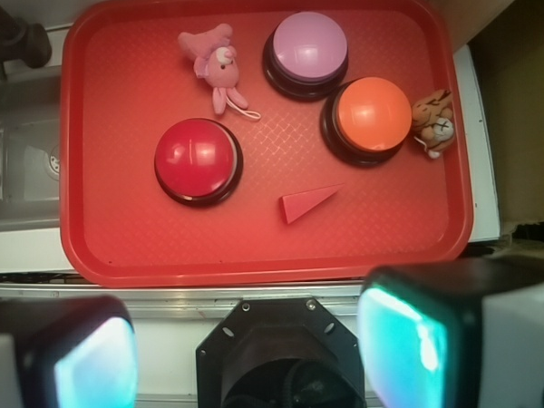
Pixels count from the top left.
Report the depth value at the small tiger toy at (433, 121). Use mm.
It's roughly 289 mm from the lens.

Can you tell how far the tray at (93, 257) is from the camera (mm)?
It's 280 mm away.

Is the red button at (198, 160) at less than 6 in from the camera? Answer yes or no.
No.

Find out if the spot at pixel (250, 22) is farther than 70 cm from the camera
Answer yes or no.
No.

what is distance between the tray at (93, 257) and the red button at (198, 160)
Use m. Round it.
They're about 0.14 m apart.

